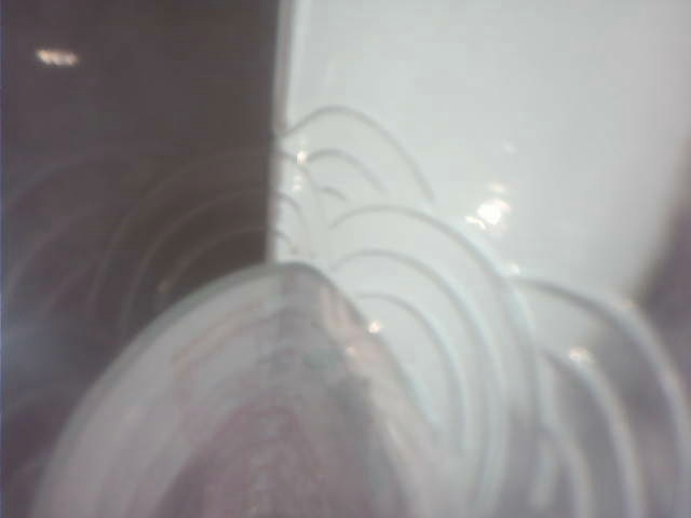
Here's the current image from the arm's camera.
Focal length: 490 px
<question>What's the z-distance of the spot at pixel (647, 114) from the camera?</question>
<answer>Estimated at 16.1 centimetres.</answer>
